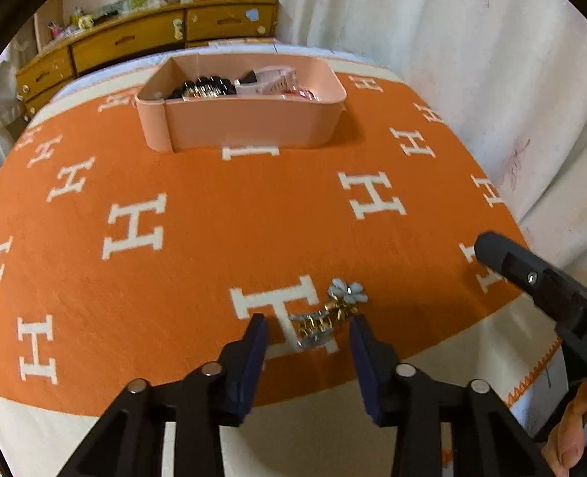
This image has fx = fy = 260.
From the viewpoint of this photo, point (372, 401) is 3 in away.
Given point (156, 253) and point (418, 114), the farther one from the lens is point (418, 114).
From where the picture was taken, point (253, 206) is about 7 in away.
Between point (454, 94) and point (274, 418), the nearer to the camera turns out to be point (274, 418).
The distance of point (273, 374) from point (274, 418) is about 1 in.
